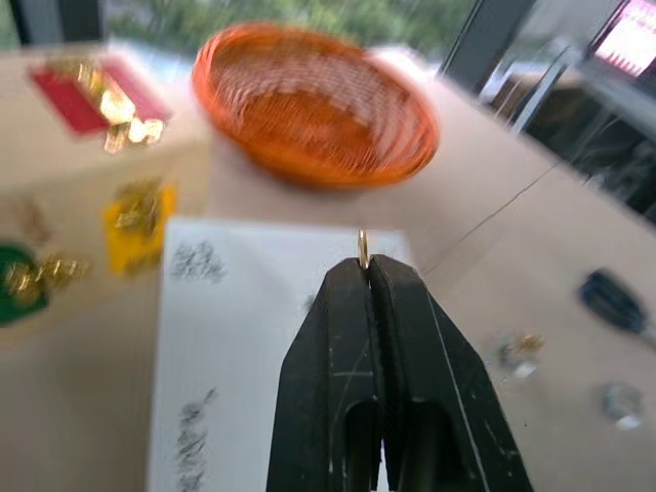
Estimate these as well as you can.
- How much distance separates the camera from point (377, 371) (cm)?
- Point (377, 371) sits about 6.2 centimeters away.
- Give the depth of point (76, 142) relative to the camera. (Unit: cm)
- The camera is 21.5 centimeters from point (76, 142).
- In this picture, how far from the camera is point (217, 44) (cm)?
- Depth: 44.8 centimeters.
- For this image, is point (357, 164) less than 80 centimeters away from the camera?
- Yes
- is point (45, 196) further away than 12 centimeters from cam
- Yes
